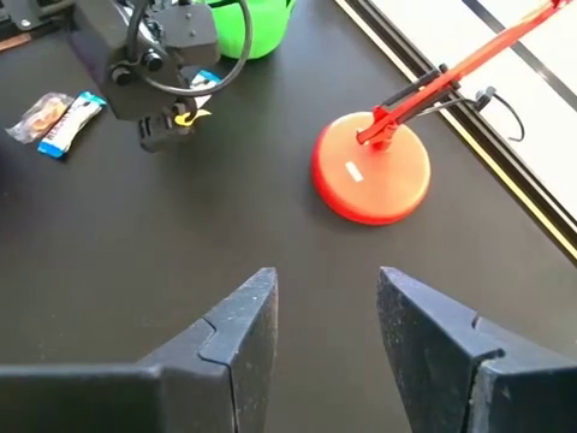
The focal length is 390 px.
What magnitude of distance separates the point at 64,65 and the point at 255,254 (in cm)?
35.7

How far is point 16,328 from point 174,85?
0.30 metres

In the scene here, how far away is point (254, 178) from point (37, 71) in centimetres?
31.6

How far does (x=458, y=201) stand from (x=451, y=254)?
74mm

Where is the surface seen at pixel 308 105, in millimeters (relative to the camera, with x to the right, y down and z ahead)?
(27, -151, 531)

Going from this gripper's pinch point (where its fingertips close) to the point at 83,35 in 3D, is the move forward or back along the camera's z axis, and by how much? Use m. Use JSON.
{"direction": "forward", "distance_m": 0.184}

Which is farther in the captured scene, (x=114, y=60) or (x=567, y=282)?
(x=567, y=282)

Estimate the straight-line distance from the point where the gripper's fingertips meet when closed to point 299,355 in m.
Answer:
0.33

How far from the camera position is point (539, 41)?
184.4 centimetres

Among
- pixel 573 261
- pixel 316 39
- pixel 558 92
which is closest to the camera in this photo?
pixel 573 261

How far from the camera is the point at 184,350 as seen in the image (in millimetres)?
61

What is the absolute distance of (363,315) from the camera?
0.44 meters

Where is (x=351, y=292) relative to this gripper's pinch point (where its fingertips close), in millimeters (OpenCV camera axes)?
(60, 69, 336)

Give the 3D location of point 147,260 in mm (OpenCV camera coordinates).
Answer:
(-157, 49, 436)

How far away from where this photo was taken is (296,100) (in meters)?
0.53

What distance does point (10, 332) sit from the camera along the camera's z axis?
0.40 meters

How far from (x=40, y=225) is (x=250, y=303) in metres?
0.45

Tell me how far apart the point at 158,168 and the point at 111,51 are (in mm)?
212

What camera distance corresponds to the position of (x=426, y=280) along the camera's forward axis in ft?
1.50

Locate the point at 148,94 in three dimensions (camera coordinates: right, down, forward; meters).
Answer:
(-0.112, -0.097, 0.312)

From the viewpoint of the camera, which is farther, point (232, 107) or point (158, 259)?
point (232, 107)

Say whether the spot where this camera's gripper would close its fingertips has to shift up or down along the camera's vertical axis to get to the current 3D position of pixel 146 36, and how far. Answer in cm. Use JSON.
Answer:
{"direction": "up", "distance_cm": 15.3}

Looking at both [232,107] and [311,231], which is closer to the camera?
[311,231]

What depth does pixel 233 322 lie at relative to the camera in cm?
7.0

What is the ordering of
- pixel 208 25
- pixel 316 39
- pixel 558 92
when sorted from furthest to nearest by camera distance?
pixel 558 92 → pixel 316 39 → pixel 208 25

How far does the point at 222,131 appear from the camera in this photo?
0.50m

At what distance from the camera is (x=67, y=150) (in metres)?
0.47
